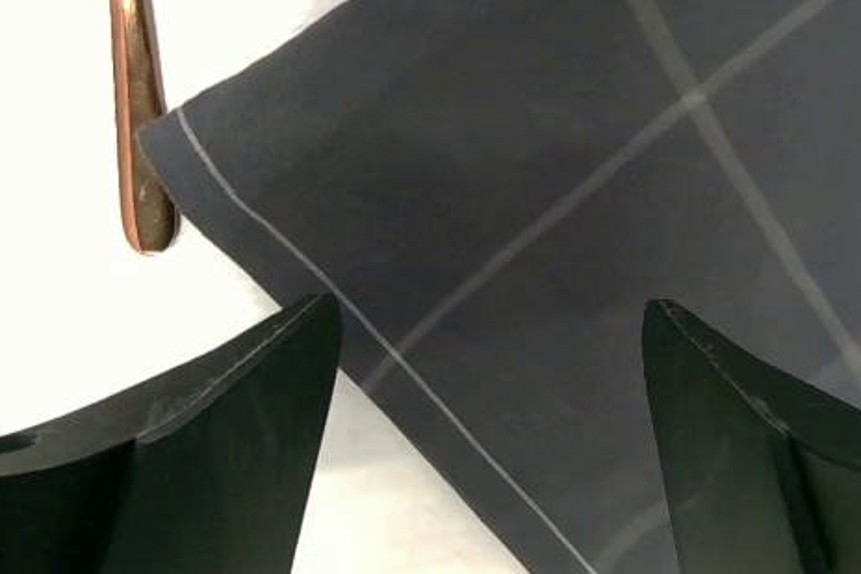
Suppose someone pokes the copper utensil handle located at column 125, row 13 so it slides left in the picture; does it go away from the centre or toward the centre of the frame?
Away from the centre
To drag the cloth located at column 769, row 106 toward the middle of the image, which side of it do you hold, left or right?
Left
